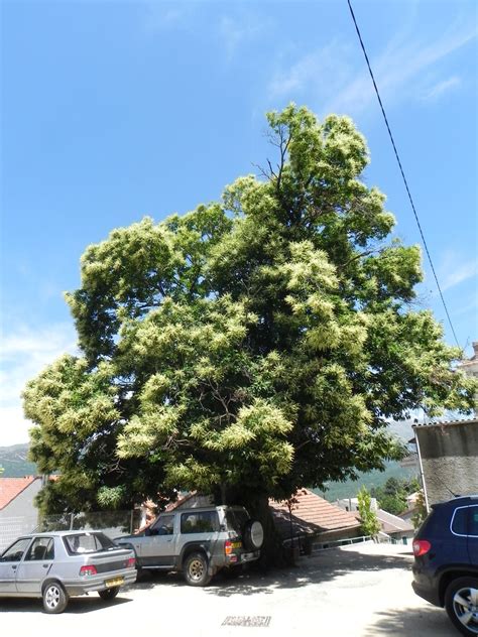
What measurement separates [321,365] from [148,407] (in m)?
4.81

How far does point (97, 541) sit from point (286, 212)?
1151 centimetres

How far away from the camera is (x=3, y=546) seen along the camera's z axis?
1709 cm

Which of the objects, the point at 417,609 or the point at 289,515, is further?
the point at 289,515

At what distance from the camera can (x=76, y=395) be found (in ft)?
47.0

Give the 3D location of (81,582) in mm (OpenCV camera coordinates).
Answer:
(-3134, 5236, 9102)

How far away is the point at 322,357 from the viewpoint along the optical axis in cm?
1291

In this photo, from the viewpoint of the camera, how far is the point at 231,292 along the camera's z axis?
50.2 ft

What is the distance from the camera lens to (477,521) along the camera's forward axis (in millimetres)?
6277

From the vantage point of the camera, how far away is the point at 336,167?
15.1m

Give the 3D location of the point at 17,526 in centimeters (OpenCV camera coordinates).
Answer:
(-856, 806, 1773)

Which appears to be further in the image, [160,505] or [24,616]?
[160,505]

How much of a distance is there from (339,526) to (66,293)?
1859 cm

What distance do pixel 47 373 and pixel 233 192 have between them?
10.1 meters

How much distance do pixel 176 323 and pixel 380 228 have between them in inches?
325

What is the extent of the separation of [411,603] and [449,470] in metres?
5.69

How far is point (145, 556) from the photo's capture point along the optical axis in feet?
43.3

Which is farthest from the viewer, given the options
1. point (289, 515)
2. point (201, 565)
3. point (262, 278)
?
point (289, 515)

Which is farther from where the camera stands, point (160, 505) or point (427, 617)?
point (160, 505)

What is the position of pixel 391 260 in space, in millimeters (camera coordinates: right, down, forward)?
(5479, -2079, 16438)

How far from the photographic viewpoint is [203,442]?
1182cm

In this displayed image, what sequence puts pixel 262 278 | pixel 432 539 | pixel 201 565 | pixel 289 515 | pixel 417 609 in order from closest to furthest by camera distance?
1. pixel 432 539
2. pixel 417 609
3. pixel 201 565
4. pixel 262 278
5. pixel 289 515

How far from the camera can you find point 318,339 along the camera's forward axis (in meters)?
11.8
